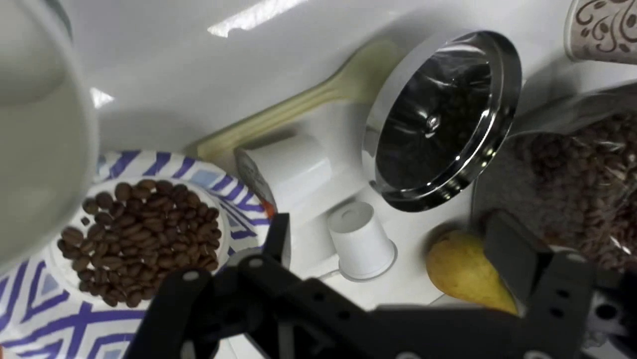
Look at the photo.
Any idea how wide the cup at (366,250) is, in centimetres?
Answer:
3.9 cm
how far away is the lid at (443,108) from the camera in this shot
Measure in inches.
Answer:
10.4 in
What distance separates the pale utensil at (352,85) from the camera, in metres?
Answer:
0.238 m
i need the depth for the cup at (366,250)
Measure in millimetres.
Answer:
275 mm
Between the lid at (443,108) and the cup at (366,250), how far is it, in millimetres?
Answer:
118 mm
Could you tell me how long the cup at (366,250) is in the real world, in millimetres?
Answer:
61 mm
